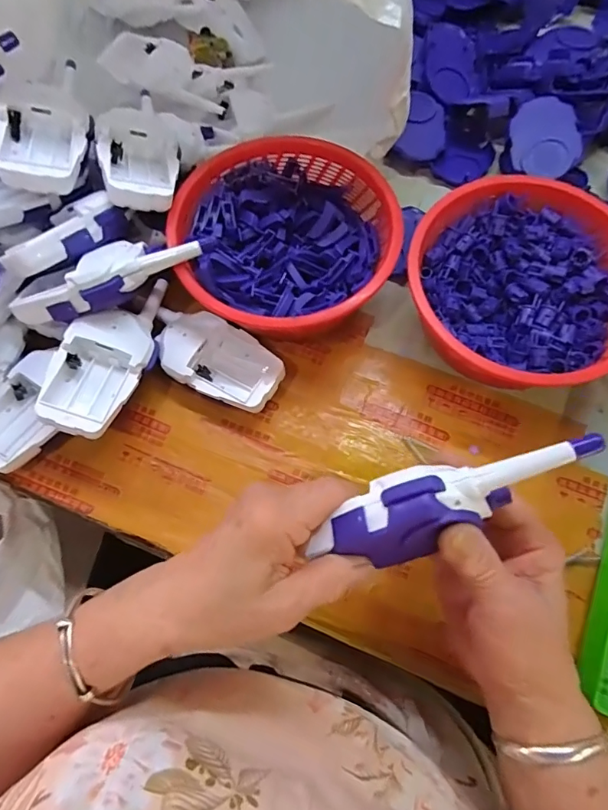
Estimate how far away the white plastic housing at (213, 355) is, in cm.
40.3
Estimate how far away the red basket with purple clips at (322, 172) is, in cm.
41.2
